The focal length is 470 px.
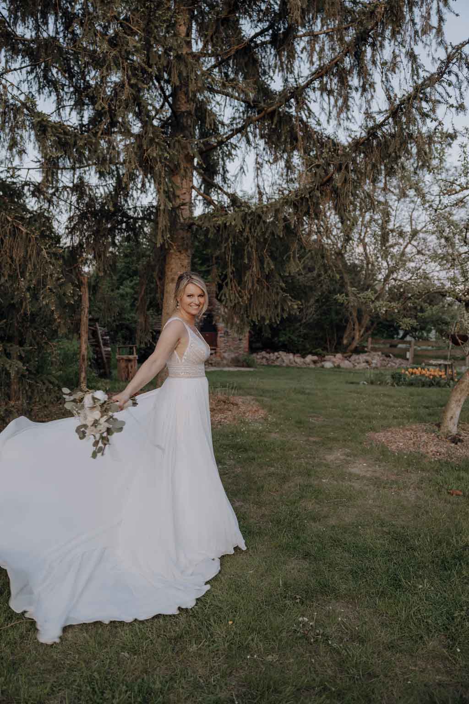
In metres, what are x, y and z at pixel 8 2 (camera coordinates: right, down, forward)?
(-3.25, -5.01, 6.77)

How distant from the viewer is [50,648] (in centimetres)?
249

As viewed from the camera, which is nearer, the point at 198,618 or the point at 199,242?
the point at 198,618

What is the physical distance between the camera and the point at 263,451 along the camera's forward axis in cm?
653

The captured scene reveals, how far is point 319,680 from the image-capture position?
2.31m

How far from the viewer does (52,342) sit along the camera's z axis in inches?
315

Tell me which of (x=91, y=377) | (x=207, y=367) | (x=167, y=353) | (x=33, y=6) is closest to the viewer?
(x=167, y=353)

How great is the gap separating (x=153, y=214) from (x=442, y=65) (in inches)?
192

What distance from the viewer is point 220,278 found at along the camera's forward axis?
8266mm

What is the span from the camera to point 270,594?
3.04 m

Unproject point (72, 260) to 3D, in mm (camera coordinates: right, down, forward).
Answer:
(-2674, -1505, 7766)

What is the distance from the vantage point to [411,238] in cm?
1648

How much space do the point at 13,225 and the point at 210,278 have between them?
3.23 m

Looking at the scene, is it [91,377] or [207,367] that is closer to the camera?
[91,377]

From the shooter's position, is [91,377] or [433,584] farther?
[91,377]

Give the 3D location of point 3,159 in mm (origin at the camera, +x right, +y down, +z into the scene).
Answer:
(-3124, -2603, 6387)

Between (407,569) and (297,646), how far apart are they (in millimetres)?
1204

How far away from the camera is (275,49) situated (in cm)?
780

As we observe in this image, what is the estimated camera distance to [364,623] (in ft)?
9.03

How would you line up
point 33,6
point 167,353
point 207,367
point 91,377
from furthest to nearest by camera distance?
point 207,367 > point 91,377 > point 33,6 > point 167,353

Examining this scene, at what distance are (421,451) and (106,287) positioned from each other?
6038 mm

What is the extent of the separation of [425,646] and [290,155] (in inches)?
295

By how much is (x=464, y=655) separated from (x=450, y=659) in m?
0.09
